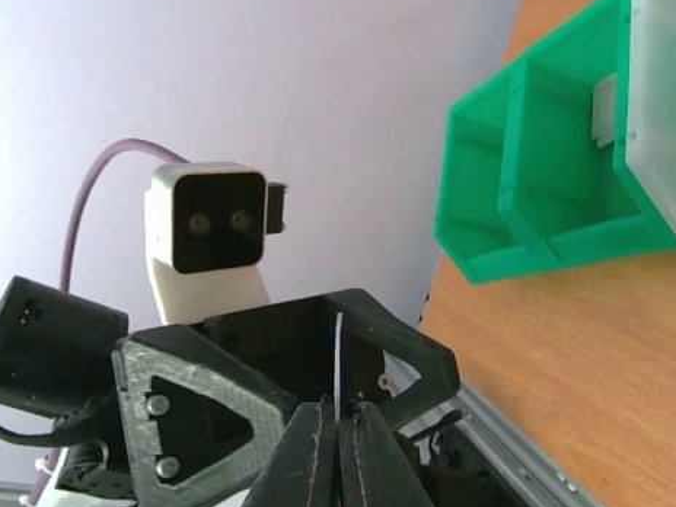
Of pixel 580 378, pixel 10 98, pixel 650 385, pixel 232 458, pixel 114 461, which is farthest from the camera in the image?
pixel 10 98

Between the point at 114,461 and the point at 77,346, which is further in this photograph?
the point at 114,461

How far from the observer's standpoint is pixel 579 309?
1.524ft

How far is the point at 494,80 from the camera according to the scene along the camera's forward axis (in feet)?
1.684

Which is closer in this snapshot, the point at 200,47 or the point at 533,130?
the point at 533,130

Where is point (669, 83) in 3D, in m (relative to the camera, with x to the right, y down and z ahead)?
(0.205, -0.105, 0.348)

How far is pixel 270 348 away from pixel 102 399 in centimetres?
10.1

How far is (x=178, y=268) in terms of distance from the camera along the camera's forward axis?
0.718 ft

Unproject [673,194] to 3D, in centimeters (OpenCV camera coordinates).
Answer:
(19.6, -3.5, 33.3)

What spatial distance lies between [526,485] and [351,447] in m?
0.449

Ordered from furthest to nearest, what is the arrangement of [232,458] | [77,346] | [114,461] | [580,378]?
[580,378] → [114,461] → [77,346] → [232,458]

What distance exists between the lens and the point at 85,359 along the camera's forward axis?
27.0cm

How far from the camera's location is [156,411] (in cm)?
19.0

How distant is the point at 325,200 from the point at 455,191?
212 mm

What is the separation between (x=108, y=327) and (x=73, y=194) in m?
0.437

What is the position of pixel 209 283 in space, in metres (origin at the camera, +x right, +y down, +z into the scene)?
(-0.052, 0.012, 0.232)

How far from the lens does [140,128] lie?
2.151ft

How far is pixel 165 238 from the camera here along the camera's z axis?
8.57 inches

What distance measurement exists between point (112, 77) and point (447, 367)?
57.8 centimetres

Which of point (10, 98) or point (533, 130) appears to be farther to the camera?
point (10, 98)

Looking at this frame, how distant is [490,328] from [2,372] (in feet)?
1.453

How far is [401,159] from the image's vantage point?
29.22 inches

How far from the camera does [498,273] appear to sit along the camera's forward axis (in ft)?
1.709
